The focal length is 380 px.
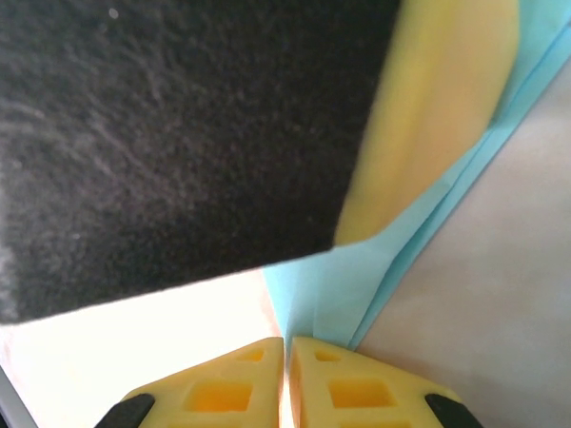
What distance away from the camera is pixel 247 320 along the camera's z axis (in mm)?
102

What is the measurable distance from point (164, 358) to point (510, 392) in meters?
0.104

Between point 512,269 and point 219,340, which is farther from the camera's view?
point 219,340

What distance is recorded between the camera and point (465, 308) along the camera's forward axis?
0.068m

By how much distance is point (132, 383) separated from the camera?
0.143 m

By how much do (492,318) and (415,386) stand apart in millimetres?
18

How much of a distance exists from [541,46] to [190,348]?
116mm

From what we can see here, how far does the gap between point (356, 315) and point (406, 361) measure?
0.57 inches

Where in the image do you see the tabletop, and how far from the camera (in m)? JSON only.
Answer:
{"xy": [499, 296], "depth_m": 0.064}

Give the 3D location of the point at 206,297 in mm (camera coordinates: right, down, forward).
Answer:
(-23, 24, 110)

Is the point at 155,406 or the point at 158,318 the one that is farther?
the point at 158,318

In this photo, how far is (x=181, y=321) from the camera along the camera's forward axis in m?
0.119

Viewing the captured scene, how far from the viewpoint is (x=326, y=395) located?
0.209 ft

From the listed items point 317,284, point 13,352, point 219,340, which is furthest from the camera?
point 13,352

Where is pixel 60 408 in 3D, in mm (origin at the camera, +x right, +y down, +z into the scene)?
(-115, 99, 190)

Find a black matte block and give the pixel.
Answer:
(176,124)

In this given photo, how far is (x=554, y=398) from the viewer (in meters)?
0.061

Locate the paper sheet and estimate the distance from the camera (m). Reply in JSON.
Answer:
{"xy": [327, 285], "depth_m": 0.088}

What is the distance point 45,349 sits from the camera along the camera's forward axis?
192mm

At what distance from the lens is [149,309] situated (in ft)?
0.422
